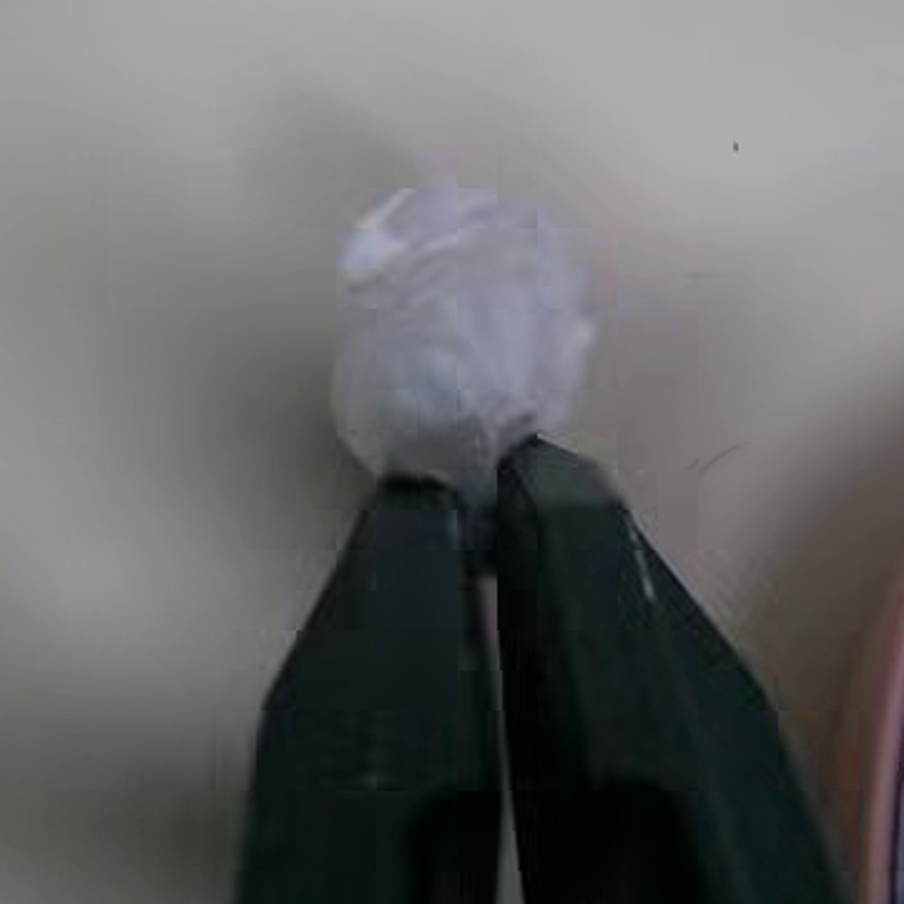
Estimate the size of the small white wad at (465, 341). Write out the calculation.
True span ≈ 2.5 cm
Endpoints: (339, 336), (587, 347)
Apparent span = sqrt((587 - 339)^2 + (347 - 336)^2) = 248 px
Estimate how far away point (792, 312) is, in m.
0.129
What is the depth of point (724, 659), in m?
0.066
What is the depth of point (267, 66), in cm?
12.6
